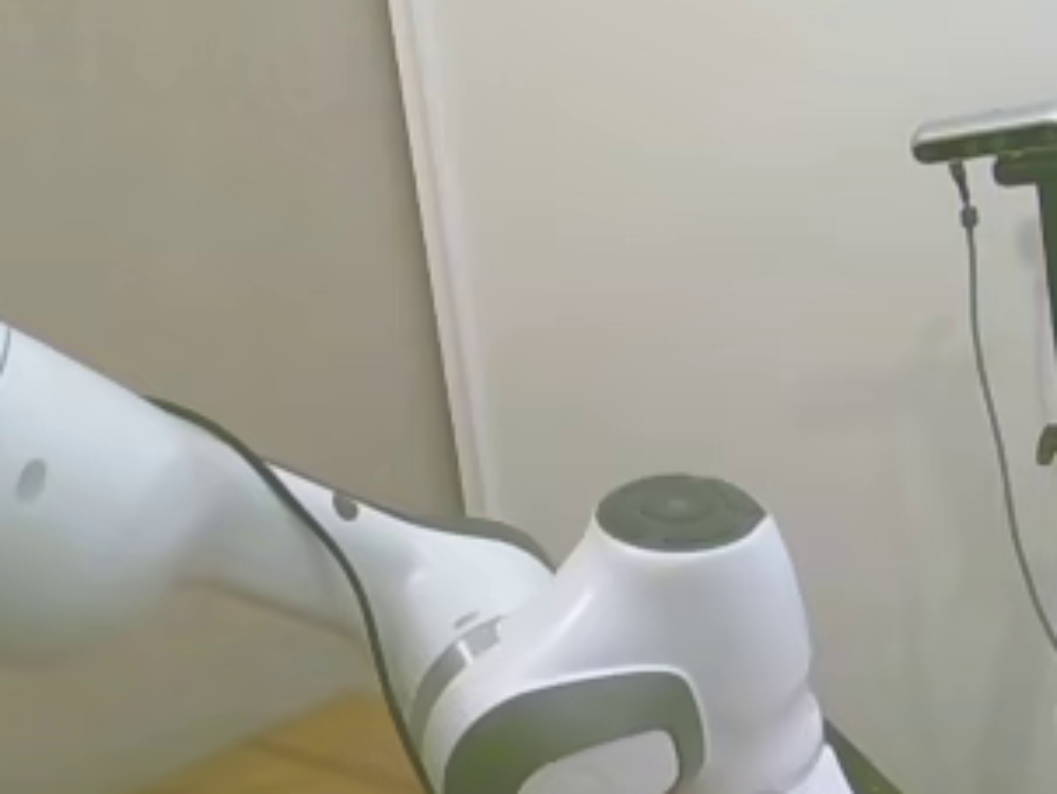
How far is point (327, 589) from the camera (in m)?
0.612
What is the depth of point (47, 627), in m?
0.444
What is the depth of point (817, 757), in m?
0.615
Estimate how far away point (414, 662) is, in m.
0.599
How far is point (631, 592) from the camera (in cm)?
54.9
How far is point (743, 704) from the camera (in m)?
0.575
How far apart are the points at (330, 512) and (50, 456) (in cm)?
18.2
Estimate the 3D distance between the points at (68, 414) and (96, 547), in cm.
4.3
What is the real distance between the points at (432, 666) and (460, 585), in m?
0.045
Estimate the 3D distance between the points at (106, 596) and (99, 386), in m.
0.071
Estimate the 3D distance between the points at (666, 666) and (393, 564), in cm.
14.3
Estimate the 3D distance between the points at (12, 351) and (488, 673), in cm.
21.7
